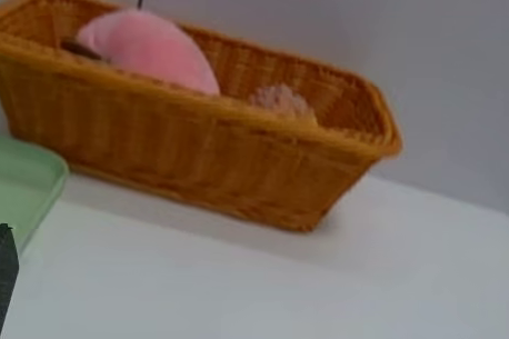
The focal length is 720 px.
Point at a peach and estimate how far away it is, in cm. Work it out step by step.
Position in the image: (156, 48)
Edge pixels: (90, 21), (215, 76)
Span in pixels = sqrt((215 - 90)**2 + (76 - 21)**2) = 137 px
True span ~ 10.0 cm
Depth = focal length * true span / span in pixels = 720 * 10.0 / 137 = 52.6 cm
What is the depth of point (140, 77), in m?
0.441
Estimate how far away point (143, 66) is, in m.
0.485
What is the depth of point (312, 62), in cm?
60.1
